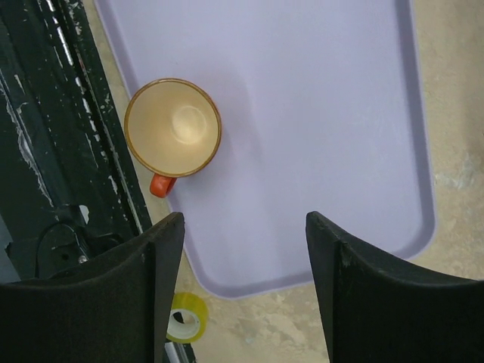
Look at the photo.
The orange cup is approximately 6.5 centimeters in width.
